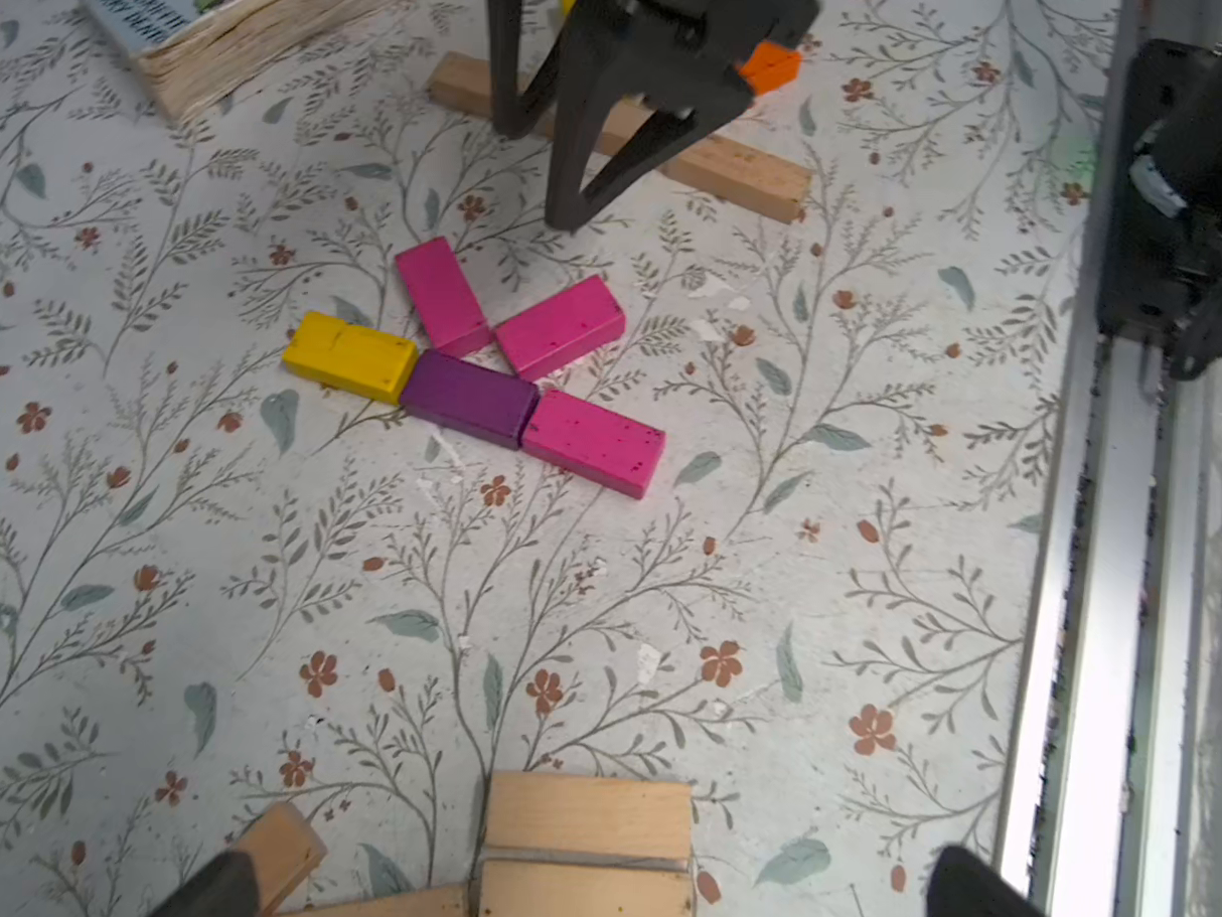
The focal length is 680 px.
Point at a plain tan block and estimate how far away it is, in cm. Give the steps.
Pixel: (569, 813)
Endpoints: (488, 808), (690, 822)
Size in the image = sqrt((690 - 488)**2 + (822 - 808)**2) = 202 px
Physical size ~ 7.4 cm
Depth = focal length * physical size / size in the image = 680 * 7.4 / 202 = 24.9 cm
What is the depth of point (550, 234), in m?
0.366
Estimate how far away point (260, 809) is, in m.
0.265
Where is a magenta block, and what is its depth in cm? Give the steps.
Pixel: (609, 448)
Endpoints: (531, 418), (655, 467)
Size in the image = sqrt((655 - 531)**2 + (467 - 418)**2) = 133 px
Physical size ~ 6.0 cm
Depth = focal length * physical size / size in the image = 680 * 6.0 / 133 = 30.7 cm
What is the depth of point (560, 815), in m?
0.249
